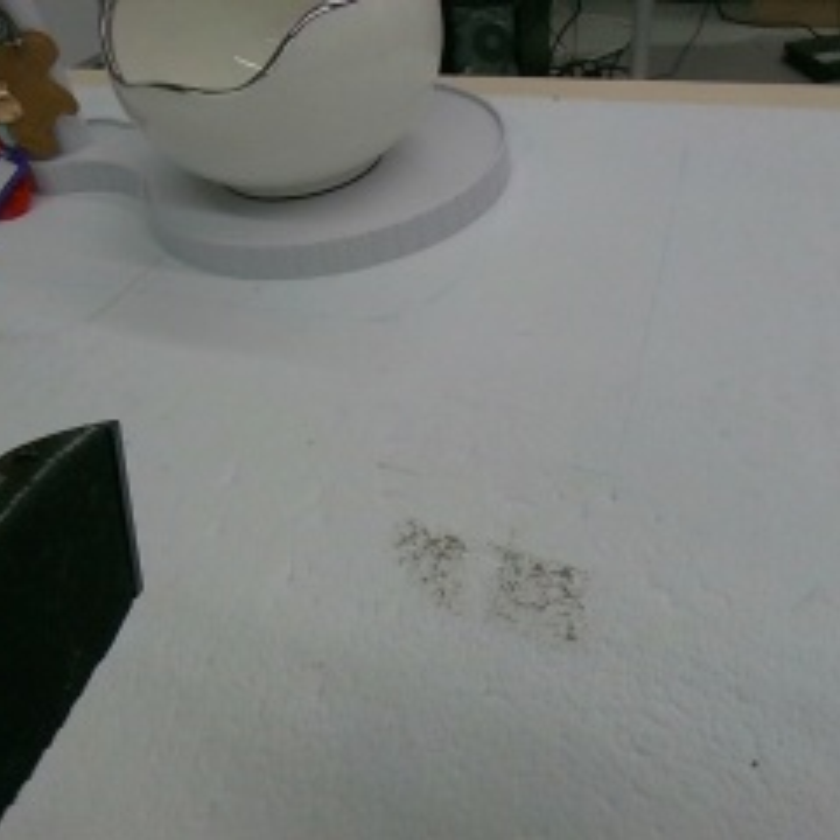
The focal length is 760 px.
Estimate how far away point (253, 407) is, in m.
0.246
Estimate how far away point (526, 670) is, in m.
0.170
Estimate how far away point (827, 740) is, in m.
0.152
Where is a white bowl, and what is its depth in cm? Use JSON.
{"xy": [271, 89], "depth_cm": 26.0}
